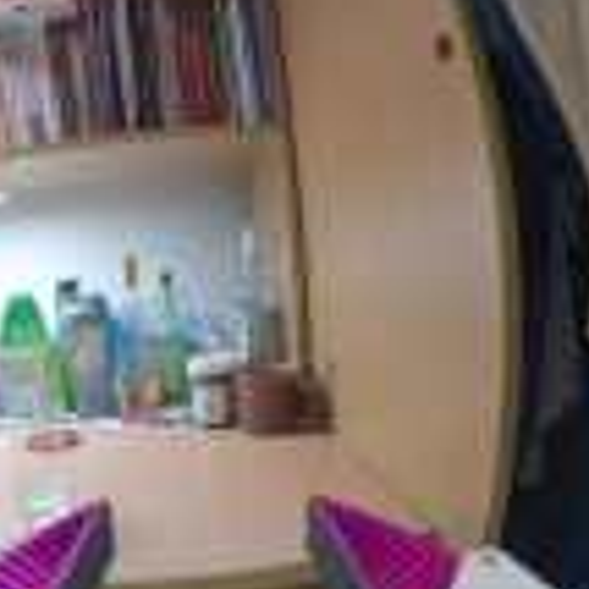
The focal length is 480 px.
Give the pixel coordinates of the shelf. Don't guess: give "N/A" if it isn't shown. (35, 156)
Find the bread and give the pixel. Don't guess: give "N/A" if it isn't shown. N/A
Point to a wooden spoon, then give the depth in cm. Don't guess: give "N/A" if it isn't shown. N/A
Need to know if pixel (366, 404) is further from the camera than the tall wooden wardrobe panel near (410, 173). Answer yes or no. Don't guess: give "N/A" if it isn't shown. yes
